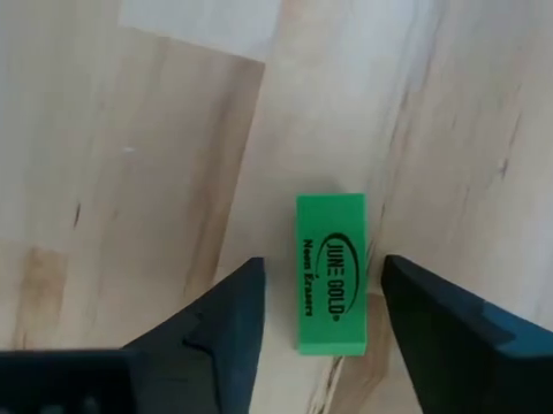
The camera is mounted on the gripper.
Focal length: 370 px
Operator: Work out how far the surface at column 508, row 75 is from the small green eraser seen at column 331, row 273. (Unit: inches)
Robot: 2.7 inches.
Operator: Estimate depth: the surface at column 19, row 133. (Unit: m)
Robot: 0.103 metres.
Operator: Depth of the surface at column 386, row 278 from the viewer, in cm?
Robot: 10.2 centimetres.
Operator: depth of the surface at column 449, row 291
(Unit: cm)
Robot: 7.8 centimetres.
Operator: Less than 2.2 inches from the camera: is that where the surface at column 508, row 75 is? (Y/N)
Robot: N.
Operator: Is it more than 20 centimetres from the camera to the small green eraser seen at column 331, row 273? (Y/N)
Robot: N.
